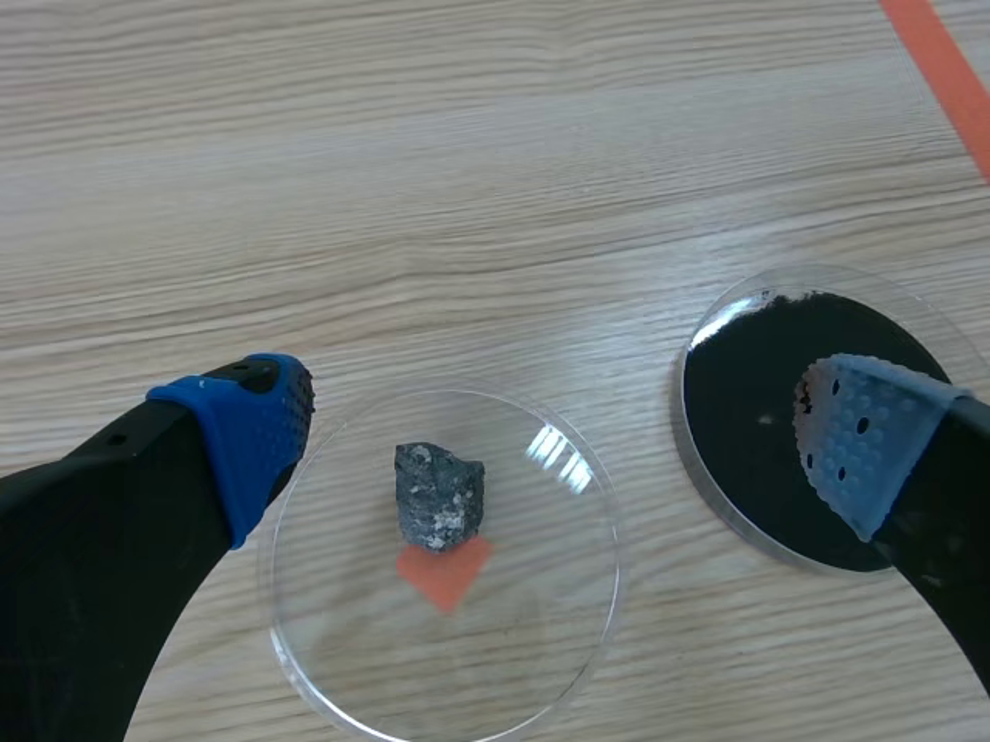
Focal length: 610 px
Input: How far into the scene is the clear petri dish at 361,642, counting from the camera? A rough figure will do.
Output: 16cm
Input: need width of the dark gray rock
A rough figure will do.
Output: 2cm
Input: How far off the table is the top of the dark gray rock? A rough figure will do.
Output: 2cm
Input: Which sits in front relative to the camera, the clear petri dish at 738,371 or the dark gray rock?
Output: the dark gray rock
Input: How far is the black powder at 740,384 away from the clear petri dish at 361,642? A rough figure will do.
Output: 13cm
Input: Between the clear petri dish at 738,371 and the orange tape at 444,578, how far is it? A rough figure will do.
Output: 11cm
